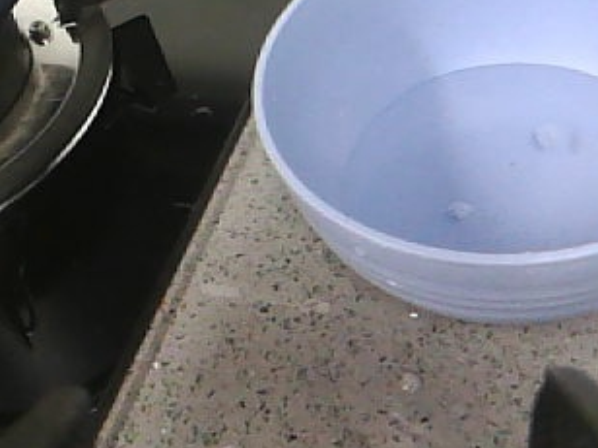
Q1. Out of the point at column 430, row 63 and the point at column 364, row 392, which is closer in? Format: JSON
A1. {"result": "point at column 364, row 392"}

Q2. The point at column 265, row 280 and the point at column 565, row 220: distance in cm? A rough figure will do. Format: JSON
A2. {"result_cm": 10}

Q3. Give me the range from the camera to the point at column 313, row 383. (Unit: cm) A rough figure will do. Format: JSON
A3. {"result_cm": 30}

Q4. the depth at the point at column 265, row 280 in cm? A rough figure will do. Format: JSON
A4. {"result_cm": 33}

